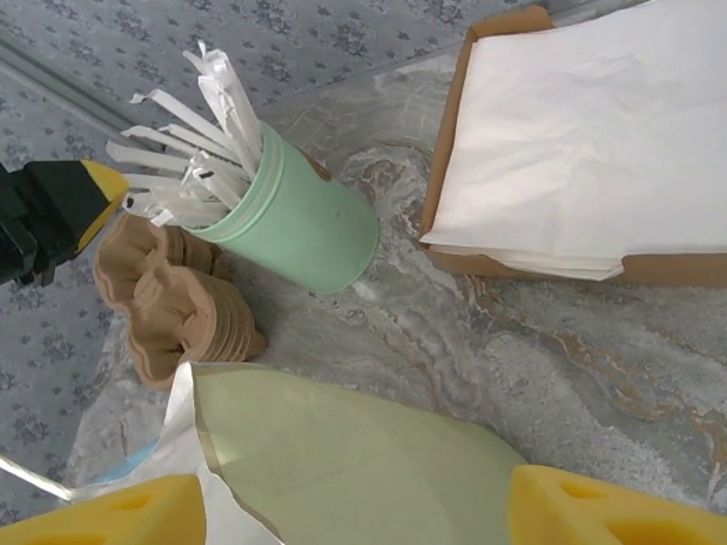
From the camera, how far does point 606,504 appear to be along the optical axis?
0.07 m

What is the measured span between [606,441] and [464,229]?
0.17 m

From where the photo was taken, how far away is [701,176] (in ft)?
1.07

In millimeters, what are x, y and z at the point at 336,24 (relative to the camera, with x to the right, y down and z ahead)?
(-29, -264, 577)

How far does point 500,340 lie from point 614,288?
0.290 feet

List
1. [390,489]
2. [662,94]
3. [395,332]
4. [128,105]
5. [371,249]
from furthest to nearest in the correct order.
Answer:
1. [128,105]
2. [371,249]
3. [395,332]
4. [662,94]
5. [390,489]

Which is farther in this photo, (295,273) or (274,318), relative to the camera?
(274,318)

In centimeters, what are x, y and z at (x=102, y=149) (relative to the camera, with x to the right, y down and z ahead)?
(-40.3, -19.0, 82.2)

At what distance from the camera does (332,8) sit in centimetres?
55.7

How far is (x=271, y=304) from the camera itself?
1.876 feet

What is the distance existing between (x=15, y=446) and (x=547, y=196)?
74.1 cm

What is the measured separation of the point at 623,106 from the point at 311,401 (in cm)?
30.7

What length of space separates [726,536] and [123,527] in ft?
0.25

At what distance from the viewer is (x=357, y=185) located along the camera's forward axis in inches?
22.07

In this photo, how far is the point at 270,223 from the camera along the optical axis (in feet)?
1.39

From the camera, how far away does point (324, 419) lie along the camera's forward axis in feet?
0.69

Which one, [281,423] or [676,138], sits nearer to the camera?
[281,423]

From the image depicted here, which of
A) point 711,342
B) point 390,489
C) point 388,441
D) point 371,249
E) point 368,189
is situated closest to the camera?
point 390,489

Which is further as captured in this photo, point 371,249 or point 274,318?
point 274,318

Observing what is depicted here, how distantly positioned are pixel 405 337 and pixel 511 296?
9.7 centimetres

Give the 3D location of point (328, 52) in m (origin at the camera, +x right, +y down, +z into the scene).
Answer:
(-0.041, -0.252, 0.623)

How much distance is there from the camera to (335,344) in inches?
19.80

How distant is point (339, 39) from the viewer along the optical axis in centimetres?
59.8
